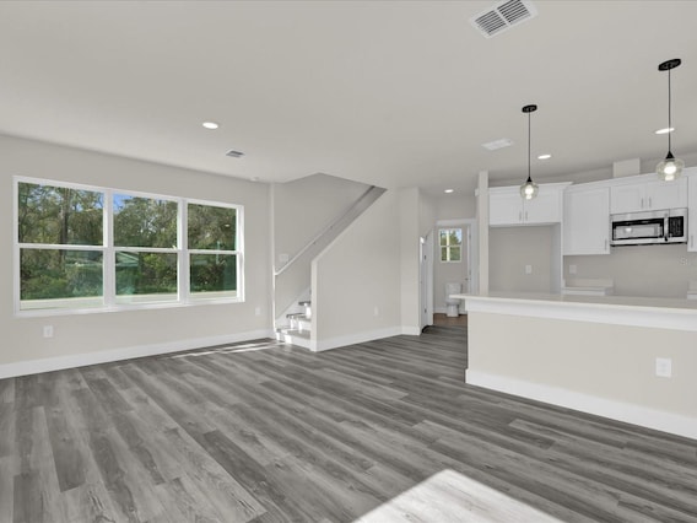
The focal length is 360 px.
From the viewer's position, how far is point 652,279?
17.0 ft

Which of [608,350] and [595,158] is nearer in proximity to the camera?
[608,350]

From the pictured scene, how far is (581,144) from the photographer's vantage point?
4.45 m

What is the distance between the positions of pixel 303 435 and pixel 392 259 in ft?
14.4

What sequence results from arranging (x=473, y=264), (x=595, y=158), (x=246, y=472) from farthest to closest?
(x=473, y=264) > (x=595, y=158) > (x=246, y=472)

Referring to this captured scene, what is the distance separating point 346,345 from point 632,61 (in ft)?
15.4

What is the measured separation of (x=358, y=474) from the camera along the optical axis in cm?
221

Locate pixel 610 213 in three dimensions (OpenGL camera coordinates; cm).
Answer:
(364, 68, -517)

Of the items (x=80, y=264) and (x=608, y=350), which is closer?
(x=608, y=350)

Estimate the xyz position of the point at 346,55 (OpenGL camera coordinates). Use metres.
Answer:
(-0.02, 1.42, -2.49)

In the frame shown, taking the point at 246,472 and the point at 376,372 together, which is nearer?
the point at 246,472

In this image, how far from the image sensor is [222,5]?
198 cm

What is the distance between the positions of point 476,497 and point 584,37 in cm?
286

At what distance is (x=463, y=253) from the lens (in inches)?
369

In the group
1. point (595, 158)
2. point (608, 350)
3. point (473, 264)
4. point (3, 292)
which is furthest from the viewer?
point (473, 264)

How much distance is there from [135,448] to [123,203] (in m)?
3.62

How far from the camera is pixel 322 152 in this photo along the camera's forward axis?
4.62m

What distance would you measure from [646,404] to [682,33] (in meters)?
2.67

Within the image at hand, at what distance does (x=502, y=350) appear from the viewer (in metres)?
3.78

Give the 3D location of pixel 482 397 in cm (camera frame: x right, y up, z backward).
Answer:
(131, -133, -358)

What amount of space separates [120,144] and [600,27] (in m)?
4.72

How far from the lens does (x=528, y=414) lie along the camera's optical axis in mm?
3176

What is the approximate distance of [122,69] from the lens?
2.59 meters
